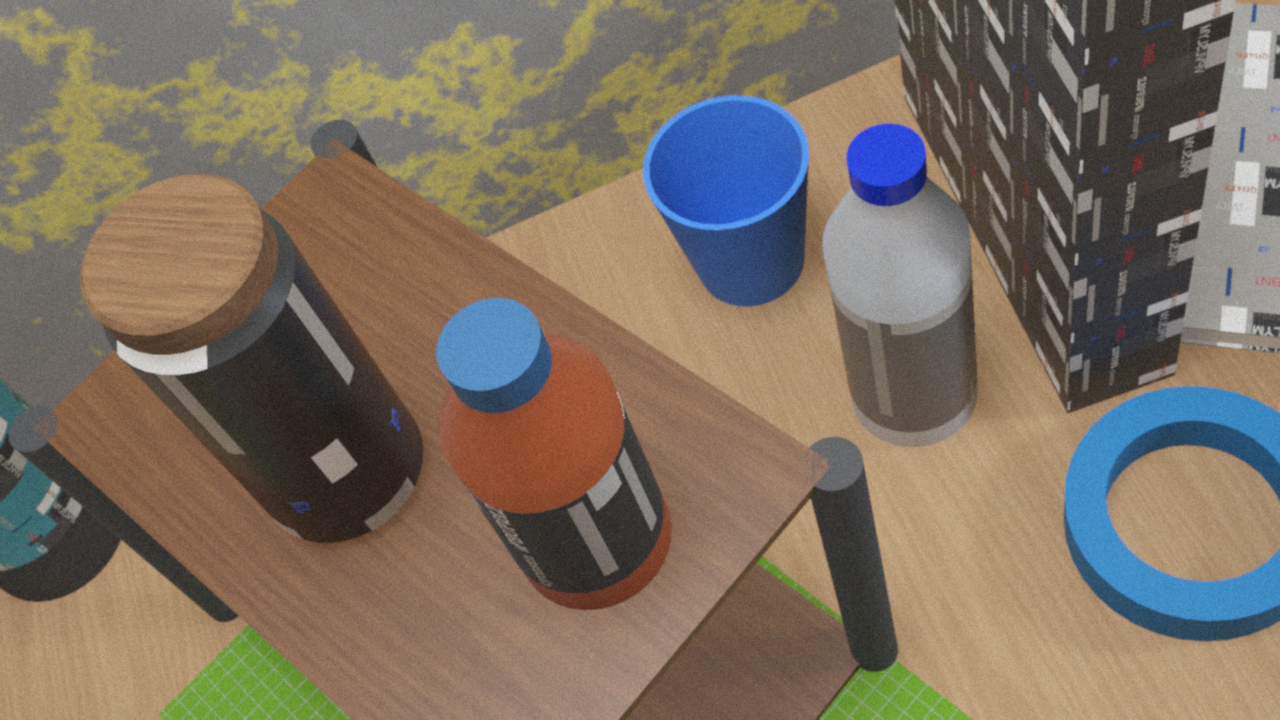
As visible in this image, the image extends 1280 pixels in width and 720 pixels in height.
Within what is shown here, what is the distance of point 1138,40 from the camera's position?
0.524 meters

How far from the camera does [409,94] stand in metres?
1.039

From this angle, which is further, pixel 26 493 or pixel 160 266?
pixel 26 493

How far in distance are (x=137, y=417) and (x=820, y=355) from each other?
0.329m

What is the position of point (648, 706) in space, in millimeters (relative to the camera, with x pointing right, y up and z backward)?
(4, -153, -696)

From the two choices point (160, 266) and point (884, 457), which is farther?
point (884, 457)

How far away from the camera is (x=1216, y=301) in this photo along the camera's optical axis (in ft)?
2.396

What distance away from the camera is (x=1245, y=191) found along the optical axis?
2.484ft

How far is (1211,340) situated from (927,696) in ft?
0.713

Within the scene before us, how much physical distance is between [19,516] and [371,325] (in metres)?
0.239

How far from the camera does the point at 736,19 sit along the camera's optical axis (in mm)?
1096

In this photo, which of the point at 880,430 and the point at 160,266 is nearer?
the point at 160,266

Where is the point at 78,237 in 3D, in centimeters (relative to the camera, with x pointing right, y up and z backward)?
(-36.8, 8.0, -103.2)

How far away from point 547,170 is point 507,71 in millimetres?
109

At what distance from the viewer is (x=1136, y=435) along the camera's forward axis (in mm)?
694

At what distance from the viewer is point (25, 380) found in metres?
1.119

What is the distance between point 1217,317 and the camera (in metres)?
0.726

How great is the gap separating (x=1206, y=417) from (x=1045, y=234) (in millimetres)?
117

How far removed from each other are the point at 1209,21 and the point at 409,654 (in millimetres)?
344

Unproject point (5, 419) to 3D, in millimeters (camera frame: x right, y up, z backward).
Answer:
(-288, -27, -714)

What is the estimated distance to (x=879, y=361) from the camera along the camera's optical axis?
67.9cm
